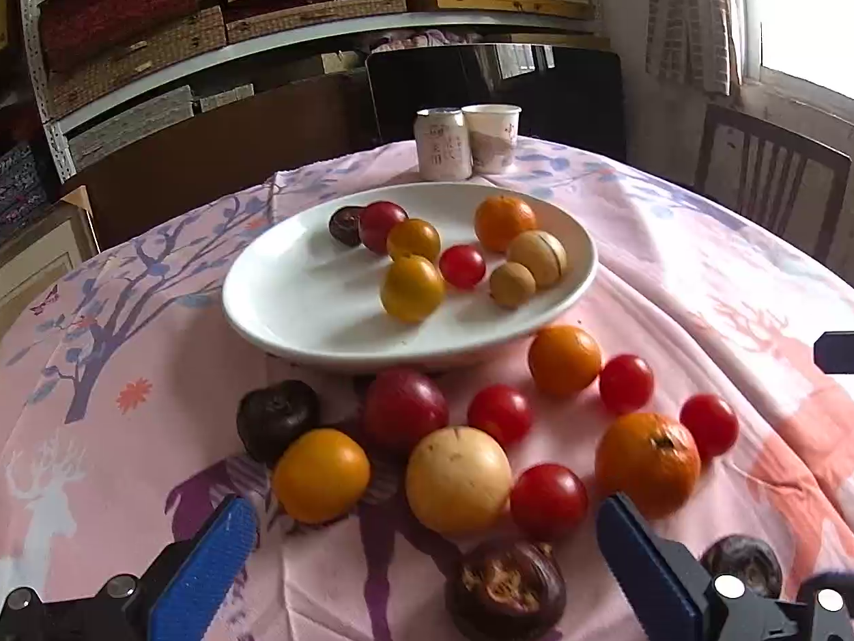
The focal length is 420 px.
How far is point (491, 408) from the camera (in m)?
0.176
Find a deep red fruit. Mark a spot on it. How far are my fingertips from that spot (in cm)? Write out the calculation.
Where the fingertips would meet: at (424, 492), depth ≈ 13.1 cm
Deep red fruit: at (405, 404), depth ≈ 17.3 cm
Forward = object depth - fingertip depth = 17.3 - 13.1 = 4.2 cm
Right of the fingertips ≈ -0.8 cm
Down from the fingertips ≈ -2.6 cm
Straight-line distance = √(forward² + right² + down²) = √(4.2² + (-0.8)² + (-2.6)²) = 5.0 cm
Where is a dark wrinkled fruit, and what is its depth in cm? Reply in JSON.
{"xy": [508, 590], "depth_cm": 12.3}
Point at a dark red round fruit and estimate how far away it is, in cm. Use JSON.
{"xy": [550, 500], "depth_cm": 14.2}
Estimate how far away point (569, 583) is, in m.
0.139
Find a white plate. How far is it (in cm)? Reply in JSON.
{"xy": [300, 294], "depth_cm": 29.1}
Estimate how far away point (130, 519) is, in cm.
17.4
